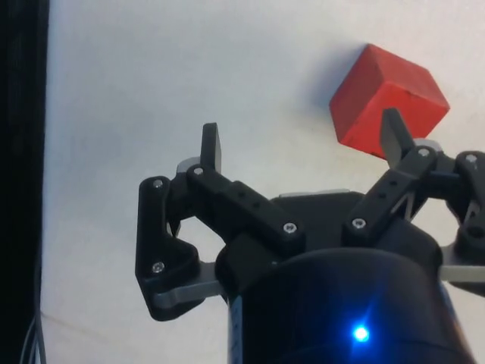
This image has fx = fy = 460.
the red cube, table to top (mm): 52
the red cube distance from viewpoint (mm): 272
